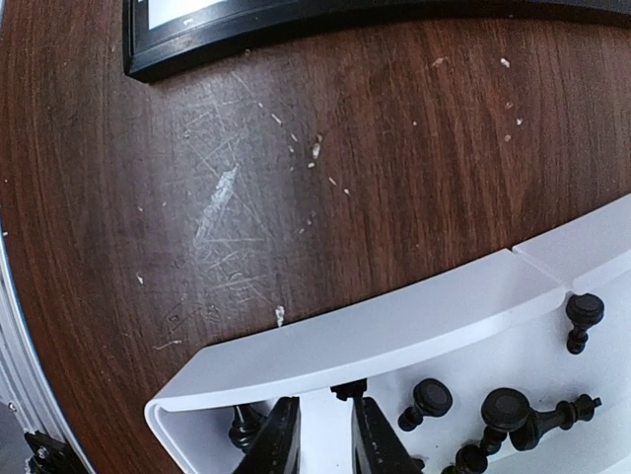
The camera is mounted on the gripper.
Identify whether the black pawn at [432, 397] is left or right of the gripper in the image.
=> Right
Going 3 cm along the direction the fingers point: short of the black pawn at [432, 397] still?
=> No
